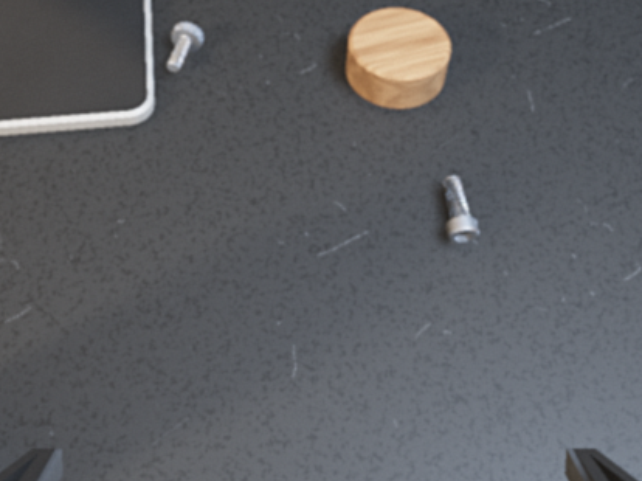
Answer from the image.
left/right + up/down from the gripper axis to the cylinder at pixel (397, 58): Right: 3.6 centimeters, up: 3.9 centimeters.
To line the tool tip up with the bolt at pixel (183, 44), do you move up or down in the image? Up.
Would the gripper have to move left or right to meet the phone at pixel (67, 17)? Left.
